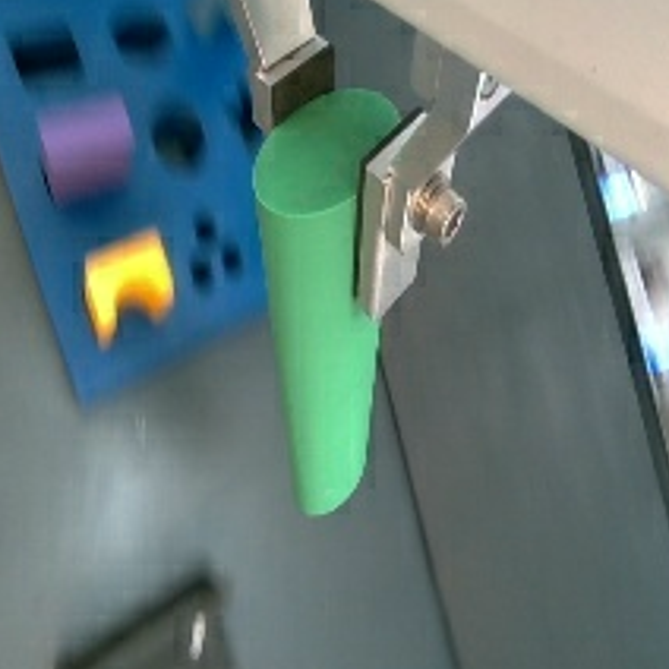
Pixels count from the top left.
distance camera the surface at [616, 474]
A: 0.44 meters
B: 2.09 meters
C: 0.96 meters
A
Is the surface at [149, 29] nearer to the camera than the surface at [33, 20], or the other way round?
A: the surface at [149, 29]
B: the surface at [33, 20]
B
Which sits closer to the camera, the surface at [55, 206] or the surface at [313, 67], in this frame?
A: the surface at [313, 67]
B: the surface at [55, 206]
A
distance from camera to the surface at [156, 320]?
A: 0.57 meters
B: 0.36 meters
B
depth from camera for the surface at [115, 194]
A: 0.20 meters
B: 0.36 meters
B
How far from the surface at [616, 474] is the surface at [33, 20]?
A: 0.27 meters
B: 0.54 meters
B
